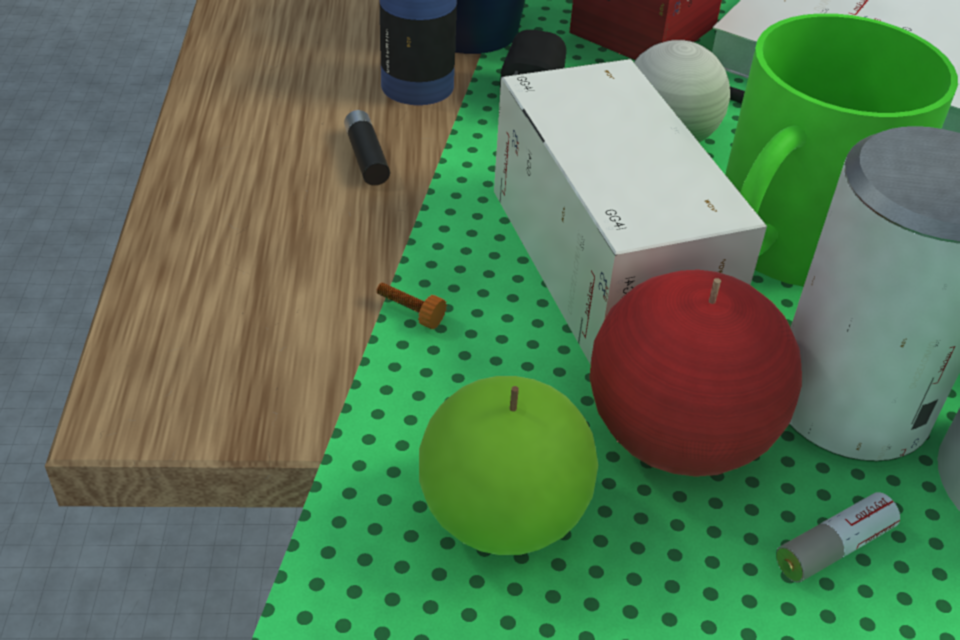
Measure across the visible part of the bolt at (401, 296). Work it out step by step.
Real span ≈ 3.4 cm
Opposite edges: (378, 285), (442, 316)
Span in the image = sqrt((442 - 378)^2 + (316 - 285)^2) = 71 px
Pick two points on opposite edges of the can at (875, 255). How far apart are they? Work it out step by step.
Real span ≈ 13.1 cm
Opposite edges: (873, 461), (877, 133)
Span in the image = sqrt((877 - 873)^2 + (461 - 133)^2) = 328 px
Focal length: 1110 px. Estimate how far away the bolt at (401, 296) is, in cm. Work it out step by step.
Depth = focal length * real span / span in the image = 1110 * 3.4 / 71 = 53.2 cm
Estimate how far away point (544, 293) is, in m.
0.517
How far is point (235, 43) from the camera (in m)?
0.668
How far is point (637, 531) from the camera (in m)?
0.421
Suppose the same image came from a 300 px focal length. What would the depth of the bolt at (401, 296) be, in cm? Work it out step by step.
Depth = focal length * real span / span in the image = 300 * 3.4 / 71 = 14.4 cm
